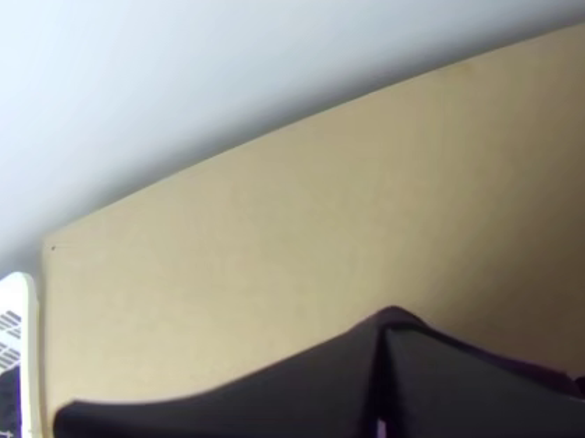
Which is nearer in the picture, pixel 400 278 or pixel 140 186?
pixel 400 278

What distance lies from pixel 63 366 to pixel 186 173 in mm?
280

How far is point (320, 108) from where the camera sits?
0.699 m

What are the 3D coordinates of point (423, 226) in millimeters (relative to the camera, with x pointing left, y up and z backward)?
(-122, -7, -439)

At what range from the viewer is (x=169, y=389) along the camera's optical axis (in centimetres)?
44.5

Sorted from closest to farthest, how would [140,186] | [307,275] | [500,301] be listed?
[500,301] → [307,275] → [140,186]

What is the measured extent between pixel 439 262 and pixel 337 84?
35.0 cm

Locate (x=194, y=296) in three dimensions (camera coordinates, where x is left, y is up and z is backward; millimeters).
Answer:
(103, -79, -490)

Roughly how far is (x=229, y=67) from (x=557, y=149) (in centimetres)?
42.0

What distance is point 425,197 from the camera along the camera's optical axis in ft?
1.488

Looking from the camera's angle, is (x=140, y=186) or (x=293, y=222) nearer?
(x=293, y=222)

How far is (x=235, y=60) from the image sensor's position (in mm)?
608

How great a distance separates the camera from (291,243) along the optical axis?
48.0 centimetres

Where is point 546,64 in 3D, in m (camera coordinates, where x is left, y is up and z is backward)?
(-0.290, 0.182, -0.484)

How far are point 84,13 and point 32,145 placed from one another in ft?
0.783

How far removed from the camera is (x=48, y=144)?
2.144ft

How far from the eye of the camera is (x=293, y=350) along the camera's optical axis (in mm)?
422

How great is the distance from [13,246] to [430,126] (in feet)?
2.535

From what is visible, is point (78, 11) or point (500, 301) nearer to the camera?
point (500, 301)

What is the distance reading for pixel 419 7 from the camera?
581mm

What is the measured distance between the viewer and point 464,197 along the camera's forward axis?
17.26 inches

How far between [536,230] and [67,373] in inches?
20.70

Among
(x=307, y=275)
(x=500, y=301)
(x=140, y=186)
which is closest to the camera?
(x=500, y=301)
